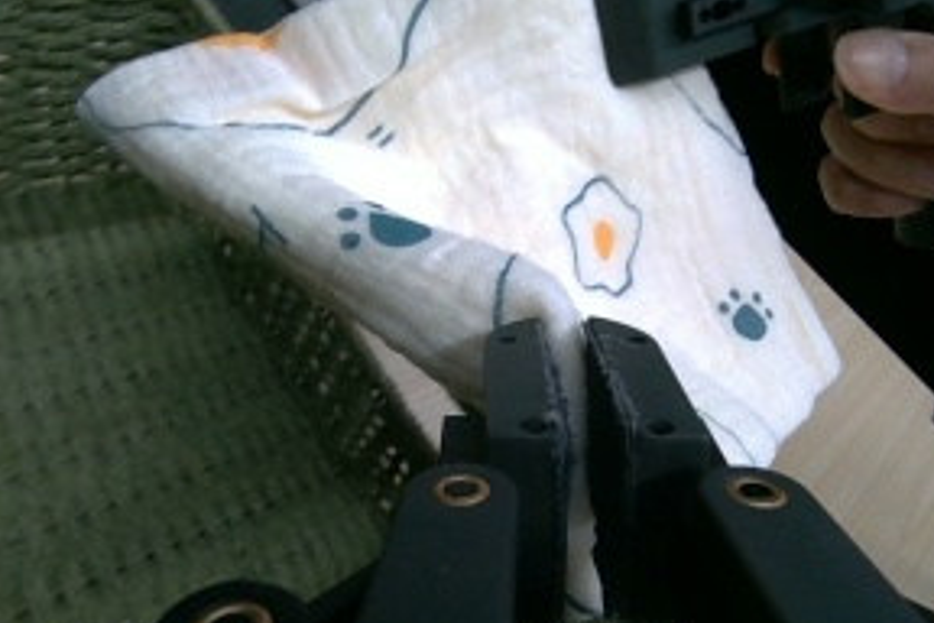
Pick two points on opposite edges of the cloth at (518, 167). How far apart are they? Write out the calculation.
Real size ~ 16.5 cm
Edges: (299, 11), (824, 385)
Apparent size = sqrt((824 - 299)**2 + (385 - 11)**2) = 645 px
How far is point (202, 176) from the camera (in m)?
0.122
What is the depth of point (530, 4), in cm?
16.7
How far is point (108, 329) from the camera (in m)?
0.308
